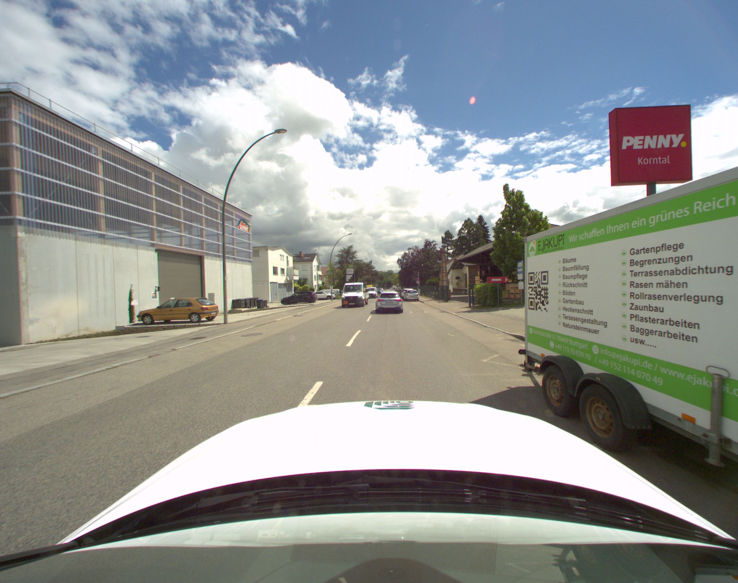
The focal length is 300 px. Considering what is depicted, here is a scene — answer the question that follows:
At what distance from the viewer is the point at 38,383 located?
6196 mm

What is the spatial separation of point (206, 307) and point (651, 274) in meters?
18.9

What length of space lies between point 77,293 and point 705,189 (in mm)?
26039

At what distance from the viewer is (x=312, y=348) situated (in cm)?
813

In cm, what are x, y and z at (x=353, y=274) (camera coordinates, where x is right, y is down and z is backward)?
(-377, -447, -7907)

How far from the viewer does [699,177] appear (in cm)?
198

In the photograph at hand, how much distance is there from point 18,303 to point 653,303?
80.1 ft

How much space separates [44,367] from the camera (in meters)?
7.57

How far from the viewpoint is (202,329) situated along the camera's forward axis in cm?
1426

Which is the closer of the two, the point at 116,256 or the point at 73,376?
the point at 73,376

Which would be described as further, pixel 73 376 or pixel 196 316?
pixel 196 316

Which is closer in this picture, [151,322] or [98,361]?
[98,361]

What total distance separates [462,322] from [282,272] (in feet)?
165

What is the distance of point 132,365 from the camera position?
7668 mm

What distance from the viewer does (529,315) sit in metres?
4.51

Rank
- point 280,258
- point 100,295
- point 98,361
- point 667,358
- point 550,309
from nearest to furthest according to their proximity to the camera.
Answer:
point 667,358
point 550,309
point 98,361
point 100,295
point 280,258

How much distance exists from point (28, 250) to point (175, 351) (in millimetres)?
14493

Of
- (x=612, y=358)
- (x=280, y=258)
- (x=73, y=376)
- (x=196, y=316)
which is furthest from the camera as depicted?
(x=280, y=258)

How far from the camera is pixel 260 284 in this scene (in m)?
52.1

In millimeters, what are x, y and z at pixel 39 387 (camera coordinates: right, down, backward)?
(-6062, 1758, -5935)

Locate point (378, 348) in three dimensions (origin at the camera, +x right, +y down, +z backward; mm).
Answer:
(276, 1467, -7806)

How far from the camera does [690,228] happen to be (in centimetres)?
208

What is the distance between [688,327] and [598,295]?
97cm
